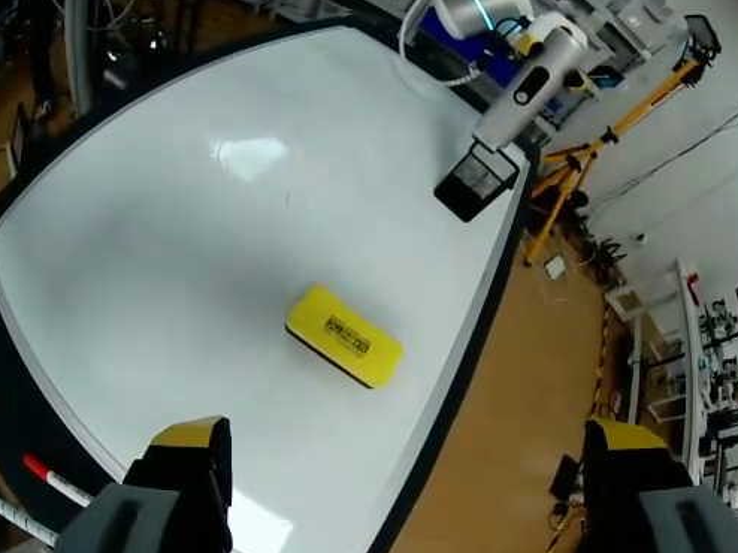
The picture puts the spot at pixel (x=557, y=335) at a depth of 159 cm.
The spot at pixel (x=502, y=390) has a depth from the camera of 130 cm.
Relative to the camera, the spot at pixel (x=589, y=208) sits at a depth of 215 cm.
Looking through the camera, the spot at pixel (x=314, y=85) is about 46 cm away.
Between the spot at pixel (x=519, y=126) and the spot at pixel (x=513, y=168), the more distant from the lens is the spot at pixel (x=513, y=168).
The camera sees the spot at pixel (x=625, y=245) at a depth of 212 cm.
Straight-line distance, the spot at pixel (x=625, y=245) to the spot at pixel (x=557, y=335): 143 cm.
